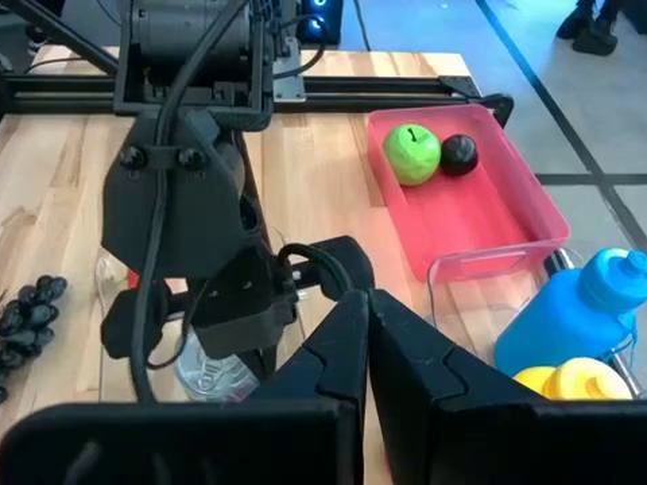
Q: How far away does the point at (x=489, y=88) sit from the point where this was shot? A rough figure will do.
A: Somewhere near 2.3 m.
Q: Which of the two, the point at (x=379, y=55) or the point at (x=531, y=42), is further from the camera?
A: The more distant is the point at (x=531, y=42).
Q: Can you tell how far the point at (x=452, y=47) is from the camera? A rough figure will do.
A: Around 2.6 m.
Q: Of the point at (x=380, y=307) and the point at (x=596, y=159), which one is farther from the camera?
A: Farther: the point at (x=596, y=159)
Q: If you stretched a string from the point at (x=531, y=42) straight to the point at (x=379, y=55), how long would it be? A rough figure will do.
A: Around 2.4 m.
